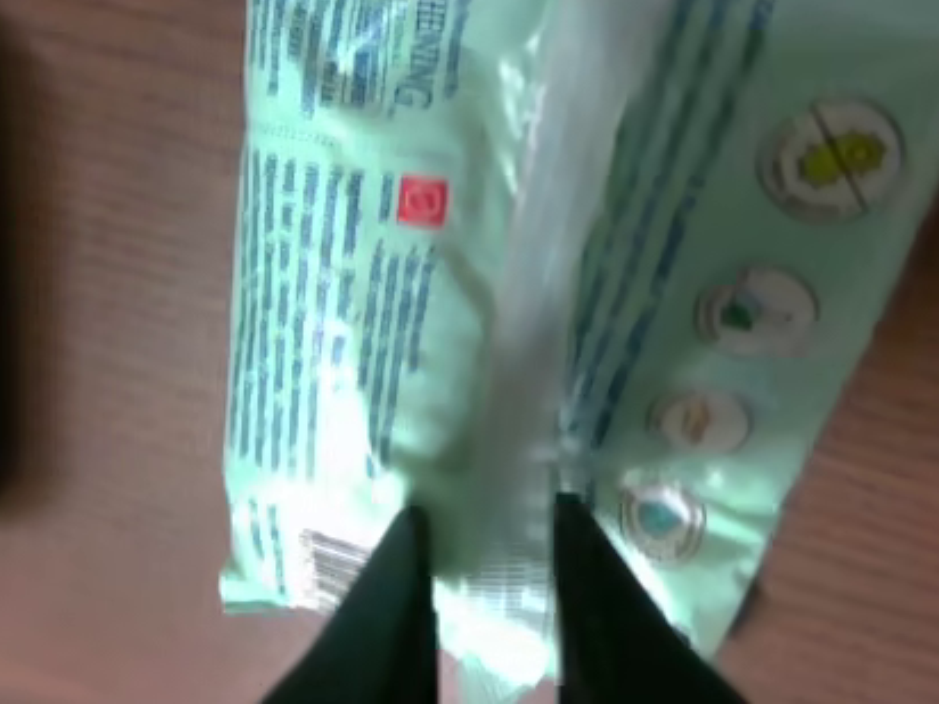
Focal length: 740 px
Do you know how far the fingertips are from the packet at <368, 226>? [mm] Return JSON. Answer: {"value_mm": 45}
